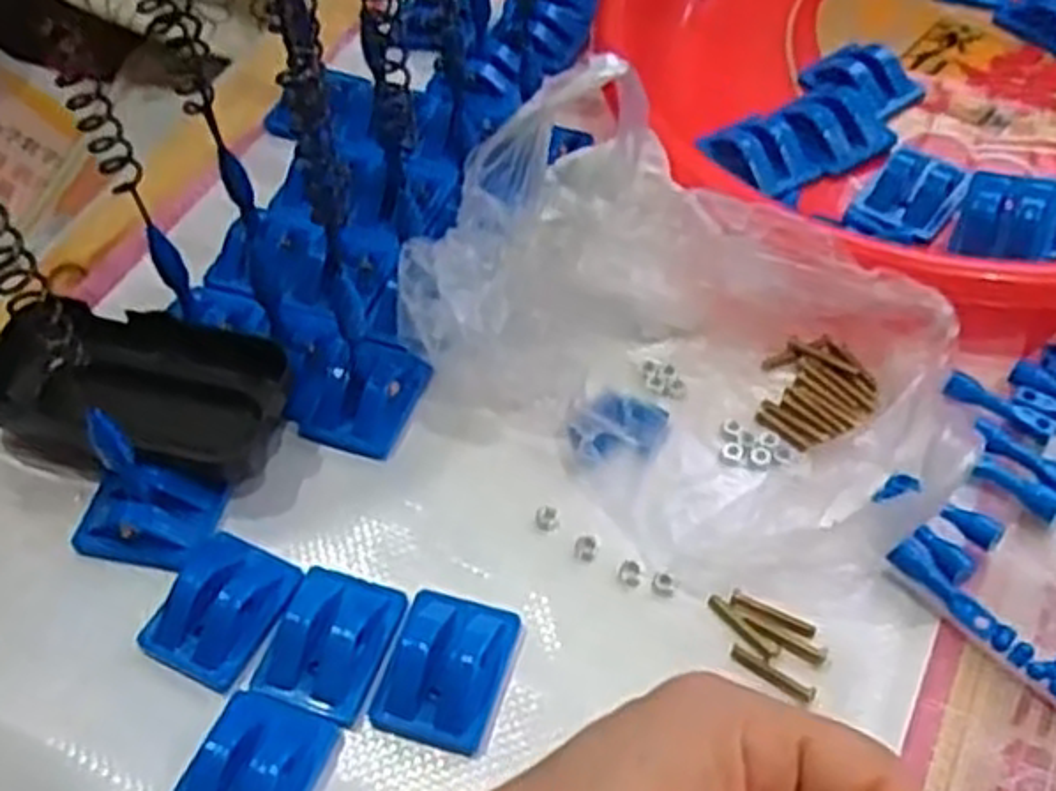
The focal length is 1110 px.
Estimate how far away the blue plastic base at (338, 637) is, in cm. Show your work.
Endpoints: (360, 579), (302, 705)
Physical span ~ 4.2 cm
Apparent span = sqrt((360 - 302)**2 + (705 - 579)**2) = 139 px
Depth = focal length * physical span / apparent span = 1110 * 4.2 / 139 = 33.5 cm
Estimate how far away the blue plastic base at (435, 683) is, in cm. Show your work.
Endpoints: (469, 600), (420, 744)
Physical span ~ 4.4 cm
Apparent span = sqrt((469 - 420)**2 + (744 - 600)**2) = 152 px
Depth = focal length * physical span / apparent span = 1110 * 4.4 / 152 = 32.1 cm
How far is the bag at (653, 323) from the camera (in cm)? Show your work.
Endpoints: (463, 167), (937, 513)
Physical span ~ 19.0 cm
Apparent span = sqrt((937 - 463)**2 + (513 - 167)**2) = 587 px
Depth = focal length * physical span / apparent span = 1110 * 19.0 / 587 = 35.9 cm
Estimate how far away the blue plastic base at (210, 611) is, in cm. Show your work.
Endpoints: (258, 547), (179, 672)
Physical span ~ 4.5 cm
Apparent span = sqrt((258 - 179)**2 + (672 - 547)**2) = 148 px
Depth = focal length * physical span / apparent span = 1110 * 4.5 / 148 = 33.8 cm
